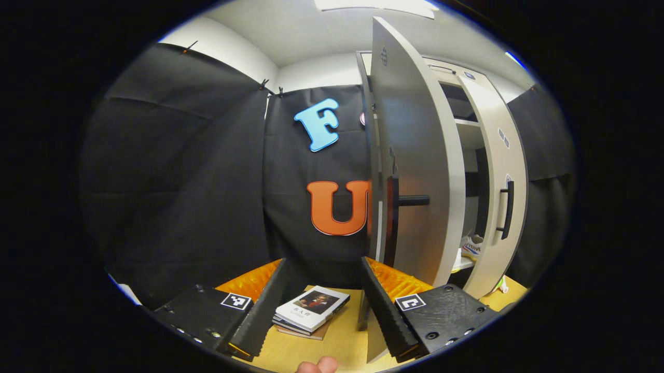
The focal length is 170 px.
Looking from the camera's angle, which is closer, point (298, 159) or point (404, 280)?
point (404, 280)

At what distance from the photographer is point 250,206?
0.68m

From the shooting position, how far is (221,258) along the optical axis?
50.9 cm

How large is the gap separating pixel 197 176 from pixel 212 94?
0.39 metres

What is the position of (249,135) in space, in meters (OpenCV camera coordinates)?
(-0.379, -0.285, 0.672)

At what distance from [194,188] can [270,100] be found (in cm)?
71.7

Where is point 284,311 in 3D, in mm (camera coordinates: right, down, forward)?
(-153, 452, 385)

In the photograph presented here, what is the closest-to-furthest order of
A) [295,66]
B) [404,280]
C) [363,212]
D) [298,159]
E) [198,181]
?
[404,280]
[198,181]
[363,212]
[298,159]
[295,66]

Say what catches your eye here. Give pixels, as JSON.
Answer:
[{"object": "shoe", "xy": [471, 247]}, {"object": "table", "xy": [321, 349]}]

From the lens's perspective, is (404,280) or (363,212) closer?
(404,280)

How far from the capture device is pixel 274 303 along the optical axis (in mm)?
85

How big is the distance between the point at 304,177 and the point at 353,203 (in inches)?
10.72

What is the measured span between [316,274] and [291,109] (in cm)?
102.4

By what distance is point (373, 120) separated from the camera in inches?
12.18

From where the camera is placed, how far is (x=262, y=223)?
28.70 inches

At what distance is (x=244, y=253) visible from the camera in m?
0.61

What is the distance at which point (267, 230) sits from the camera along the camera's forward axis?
76.6 centimetres

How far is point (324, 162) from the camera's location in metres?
0.77
